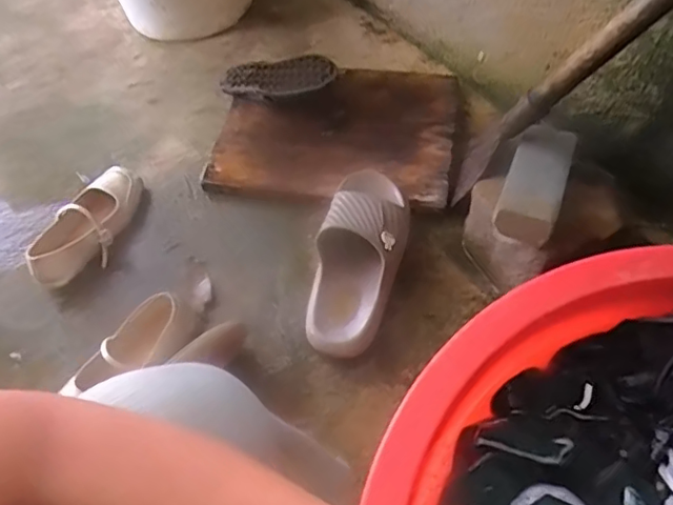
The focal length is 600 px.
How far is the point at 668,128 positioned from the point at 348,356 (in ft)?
1.637

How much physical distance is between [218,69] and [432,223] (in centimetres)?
49.8

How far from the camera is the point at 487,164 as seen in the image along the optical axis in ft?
2.671

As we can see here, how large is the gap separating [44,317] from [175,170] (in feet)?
0.918

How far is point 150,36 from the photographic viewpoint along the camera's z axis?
1.112 meters

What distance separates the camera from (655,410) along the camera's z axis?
58.4cm

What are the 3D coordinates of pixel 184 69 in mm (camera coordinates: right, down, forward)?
(-259, -310, 1025)

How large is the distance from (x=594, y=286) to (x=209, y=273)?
485 millimetres

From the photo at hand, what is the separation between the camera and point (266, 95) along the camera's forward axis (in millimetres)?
961

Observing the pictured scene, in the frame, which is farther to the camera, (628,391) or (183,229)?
(183,229)

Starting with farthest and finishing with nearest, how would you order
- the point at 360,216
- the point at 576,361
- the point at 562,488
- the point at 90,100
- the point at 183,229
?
1. the point at 90,100
2. the point at 183,229
3. the point at 360,216
4. the point at 576,361
5. the point at 562,488

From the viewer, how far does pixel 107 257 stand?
82.0cm

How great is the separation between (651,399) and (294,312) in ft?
1.359

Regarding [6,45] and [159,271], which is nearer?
[159,271]

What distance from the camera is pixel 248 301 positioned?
0.796 metres

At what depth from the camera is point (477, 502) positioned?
0.551m

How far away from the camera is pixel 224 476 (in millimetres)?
238

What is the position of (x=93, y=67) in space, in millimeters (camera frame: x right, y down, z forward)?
(-432, -327, 1069)

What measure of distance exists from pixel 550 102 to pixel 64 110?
765 mm

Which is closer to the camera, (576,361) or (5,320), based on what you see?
(576,361)

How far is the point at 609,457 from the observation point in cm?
57.5

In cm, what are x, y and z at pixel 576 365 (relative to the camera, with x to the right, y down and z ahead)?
(25.1, 11.8, 62.9)

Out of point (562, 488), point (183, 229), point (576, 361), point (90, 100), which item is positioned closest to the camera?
point (562, 488)
